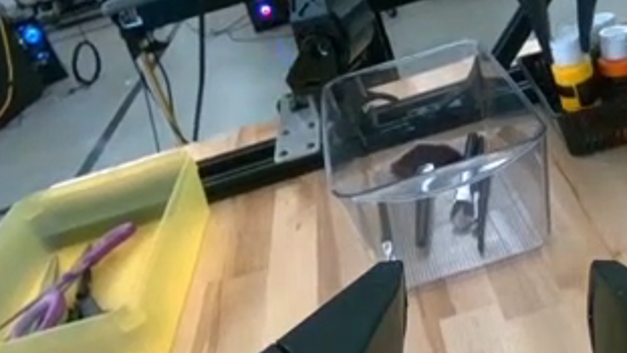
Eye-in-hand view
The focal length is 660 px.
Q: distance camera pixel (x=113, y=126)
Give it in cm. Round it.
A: 398 cm
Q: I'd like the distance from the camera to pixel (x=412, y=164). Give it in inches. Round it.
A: 25 in
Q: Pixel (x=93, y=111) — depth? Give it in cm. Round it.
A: 433 cm
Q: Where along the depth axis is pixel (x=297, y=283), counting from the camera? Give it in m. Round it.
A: 0.55 m
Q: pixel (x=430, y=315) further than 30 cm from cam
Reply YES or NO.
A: YES
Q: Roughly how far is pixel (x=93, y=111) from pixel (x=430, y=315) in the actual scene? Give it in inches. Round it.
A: 163 in
